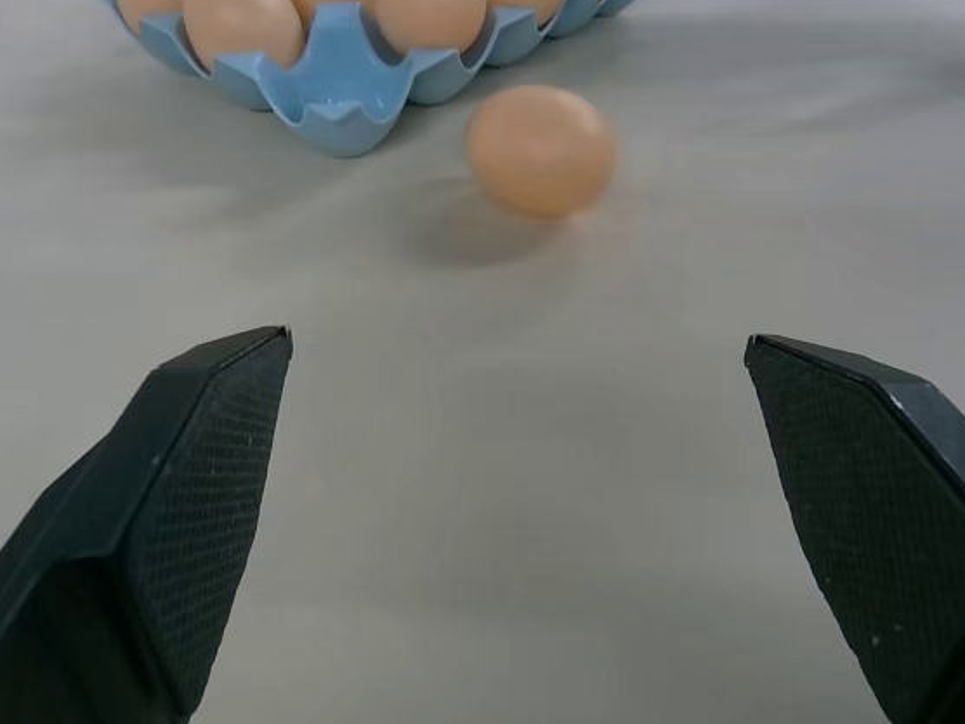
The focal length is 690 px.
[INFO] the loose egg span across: 4.6 cm
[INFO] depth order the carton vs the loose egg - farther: the carton
